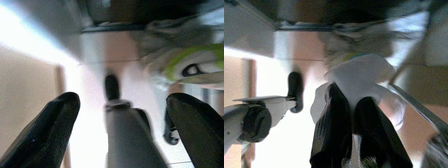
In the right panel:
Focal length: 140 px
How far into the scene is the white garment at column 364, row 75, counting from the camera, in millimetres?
96
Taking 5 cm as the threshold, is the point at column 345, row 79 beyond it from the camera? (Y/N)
Y
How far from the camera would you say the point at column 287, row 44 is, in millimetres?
651
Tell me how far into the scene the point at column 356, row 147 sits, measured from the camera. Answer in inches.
2.9
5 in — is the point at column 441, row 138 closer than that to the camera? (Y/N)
N
